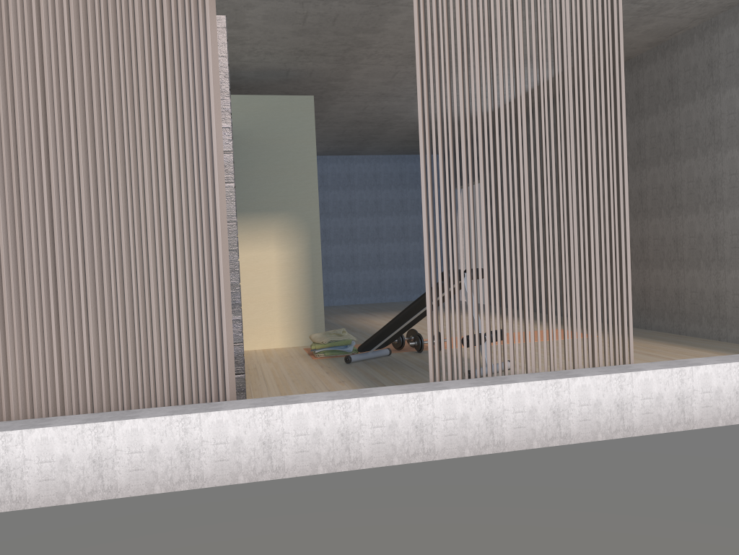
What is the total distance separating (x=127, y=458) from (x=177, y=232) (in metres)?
0.96

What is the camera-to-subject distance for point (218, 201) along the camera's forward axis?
9.26ft

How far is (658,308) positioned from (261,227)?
4.01 meters

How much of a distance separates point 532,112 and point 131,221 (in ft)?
23.0

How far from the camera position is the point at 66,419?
261 cm

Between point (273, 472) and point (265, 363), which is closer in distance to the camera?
point (273, 472)

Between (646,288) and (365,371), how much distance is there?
3330 mm

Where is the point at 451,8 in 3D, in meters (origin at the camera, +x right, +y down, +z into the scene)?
(0.39, -1.28, 3.04)

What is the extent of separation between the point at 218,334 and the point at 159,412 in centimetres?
41

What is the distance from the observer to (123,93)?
2.73m

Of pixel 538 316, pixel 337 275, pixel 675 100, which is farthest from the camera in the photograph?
pixel 337 275

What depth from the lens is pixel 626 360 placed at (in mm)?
3285

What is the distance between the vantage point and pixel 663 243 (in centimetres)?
621

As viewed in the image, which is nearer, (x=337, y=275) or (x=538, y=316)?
(x=538, y=316)

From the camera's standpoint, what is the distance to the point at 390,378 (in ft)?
14.9

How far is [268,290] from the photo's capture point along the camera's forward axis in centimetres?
638

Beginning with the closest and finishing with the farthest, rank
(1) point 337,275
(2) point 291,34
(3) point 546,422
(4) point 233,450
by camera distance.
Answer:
(4) point 233,450 < (3) point 546,422 < (2) point 291,34 < (1) point 337,275

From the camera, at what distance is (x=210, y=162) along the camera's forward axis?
2815 mm

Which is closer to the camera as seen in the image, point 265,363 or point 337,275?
point 265,363

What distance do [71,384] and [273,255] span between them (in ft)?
12.3

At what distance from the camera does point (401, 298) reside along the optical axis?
1214 cm

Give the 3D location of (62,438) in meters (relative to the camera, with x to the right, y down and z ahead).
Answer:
(-1.20, 0.63, 2.51)

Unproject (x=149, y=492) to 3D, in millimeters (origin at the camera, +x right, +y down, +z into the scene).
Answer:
(-887, 867, 2585)
